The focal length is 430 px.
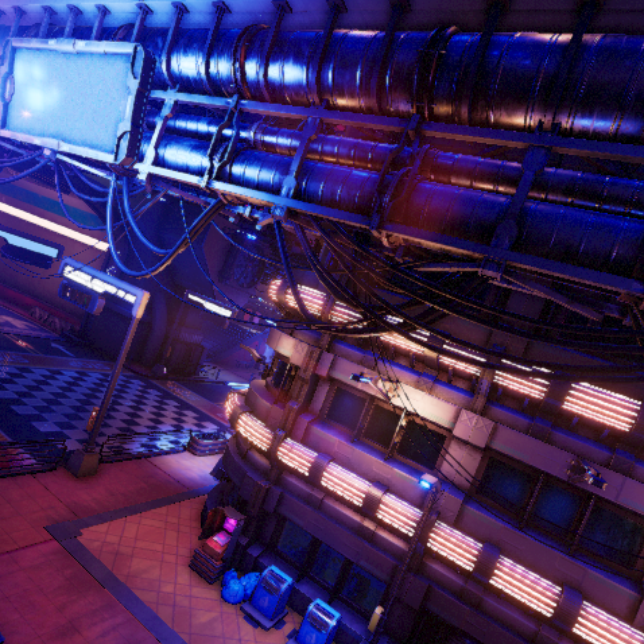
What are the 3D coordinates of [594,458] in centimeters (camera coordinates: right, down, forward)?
(669, 338, 1046)

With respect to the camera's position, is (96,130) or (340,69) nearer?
(340,69)

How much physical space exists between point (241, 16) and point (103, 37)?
517 centimetres

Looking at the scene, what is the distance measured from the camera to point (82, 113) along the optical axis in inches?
511

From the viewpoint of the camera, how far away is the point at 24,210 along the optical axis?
4065 centimetres

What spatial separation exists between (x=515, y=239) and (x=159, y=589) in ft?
41.1

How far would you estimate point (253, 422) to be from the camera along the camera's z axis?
46.2 ft

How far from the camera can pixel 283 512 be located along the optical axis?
13426mm

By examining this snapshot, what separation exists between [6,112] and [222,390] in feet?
88.2

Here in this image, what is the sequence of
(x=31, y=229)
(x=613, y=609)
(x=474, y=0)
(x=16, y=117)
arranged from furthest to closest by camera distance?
(x=31, y=229) → (x=16, y=117) → (x=613, y=609) → (x=474, y=0)

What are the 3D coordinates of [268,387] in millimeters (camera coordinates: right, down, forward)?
(-1951, 2416, 15601)

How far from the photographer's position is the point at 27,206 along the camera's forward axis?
40.4 m

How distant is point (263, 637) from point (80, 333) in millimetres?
32619

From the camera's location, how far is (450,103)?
28.9ft

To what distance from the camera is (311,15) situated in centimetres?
1057

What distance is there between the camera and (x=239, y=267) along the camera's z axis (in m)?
35.2

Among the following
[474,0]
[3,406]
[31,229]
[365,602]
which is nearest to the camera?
[474,0]

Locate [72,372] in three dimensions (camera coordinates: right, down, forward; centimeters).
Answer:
(-1610, 331, 2749)

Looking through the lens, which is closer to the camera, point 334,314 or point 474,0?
point 474,0

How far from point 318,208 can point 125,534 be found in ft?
38.4

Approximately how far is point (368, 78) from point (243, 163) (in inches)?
147

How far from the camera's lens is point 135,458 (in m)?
18.5

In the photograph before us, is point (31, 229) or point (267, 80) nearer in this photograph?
point (267, 80)
